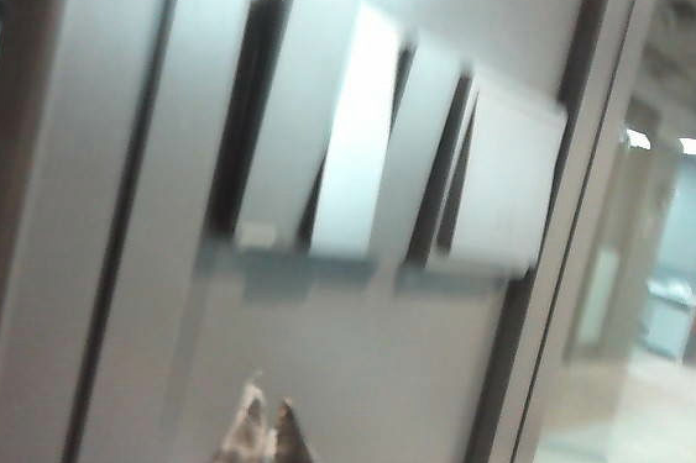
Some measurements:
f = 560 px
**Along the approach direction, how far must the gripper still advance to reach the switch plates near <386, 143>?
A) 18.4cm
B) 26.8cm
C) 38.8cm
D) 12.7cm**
D) 12.7cm

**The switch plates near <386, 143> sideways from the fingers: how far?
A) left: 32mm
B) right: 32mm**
B) right: 32mm

